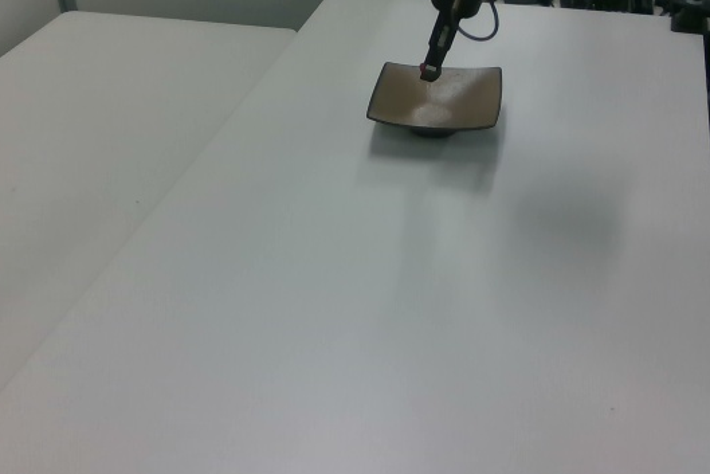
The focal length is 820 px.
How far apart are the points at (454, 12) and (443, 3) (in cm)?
2.1
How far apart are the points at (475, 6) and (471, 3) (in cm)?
1.2
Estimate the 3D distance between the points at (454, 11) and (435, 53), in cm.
6.8
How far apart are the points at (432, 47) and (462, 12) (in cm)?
6.5
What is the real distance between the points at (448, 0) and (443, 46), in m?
0.066
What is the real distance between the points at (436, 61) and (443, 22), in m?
0.065
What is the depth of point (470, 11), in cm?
120.8
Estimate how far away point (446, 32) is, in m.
1.226
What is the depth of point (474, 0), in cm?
119.5
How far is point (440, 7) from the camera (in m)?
1.213
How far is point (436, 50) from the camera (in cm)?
123.1
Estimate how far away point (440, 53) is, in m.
1.237
